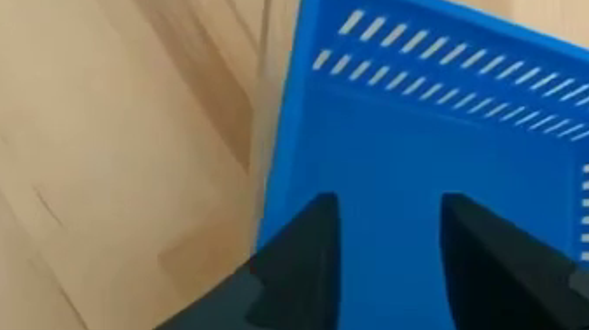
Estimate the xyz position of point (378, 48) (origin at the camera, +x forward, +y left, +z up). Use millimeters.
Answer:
(171, -26, 36)

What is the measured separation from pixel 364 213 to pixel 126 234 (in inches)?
6.57

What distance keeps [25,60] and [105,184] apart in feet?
0.259

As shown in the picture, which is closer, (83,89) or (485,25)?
(485,25)

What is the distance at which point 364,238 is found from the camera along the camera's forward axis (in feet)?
0.637

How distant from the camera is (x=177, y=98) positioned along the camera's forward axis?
0.333 meters

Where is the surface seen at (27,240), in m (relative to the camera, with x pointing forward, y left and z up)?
(0.302, 0.134, -0.037)

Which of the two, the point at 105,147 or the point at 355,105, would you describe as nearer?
the point at 355,105

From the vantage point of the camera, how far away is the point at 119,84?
32.5 centimetres

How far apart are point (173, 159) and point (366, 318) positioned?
6.82 inches

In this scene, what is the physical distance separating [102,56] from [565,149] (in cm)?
24.6

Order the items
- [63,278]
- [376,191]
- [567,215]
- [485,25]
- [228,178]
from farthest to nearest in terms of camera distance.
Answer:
[228,178]
[63,278]
[567,215]
[376,191]
[485,25]

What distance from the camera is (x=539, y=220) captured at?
21.5 centimetres

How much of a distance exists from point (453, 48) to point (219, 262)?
205 millimetres

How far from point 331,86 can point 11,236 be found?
198 mm

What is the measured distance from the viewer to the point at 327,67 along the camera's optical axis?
182mm

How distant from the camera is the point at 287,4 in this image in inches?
8.00

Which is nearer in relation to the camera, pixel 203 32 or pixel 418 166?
pixel 418 166

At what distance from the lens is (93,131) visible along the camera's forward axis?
1.044ft

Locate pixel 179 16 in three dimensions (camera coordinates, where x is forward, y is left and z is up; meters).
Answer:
(0.339, 0.068, 0.089)

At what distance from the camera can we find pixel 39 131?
0.310 metres

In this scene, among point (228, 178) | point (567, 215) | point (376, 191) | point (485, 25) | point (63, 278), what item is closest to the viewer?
point (485, 25)

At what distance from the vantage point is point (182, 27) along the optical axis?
0.339 metres
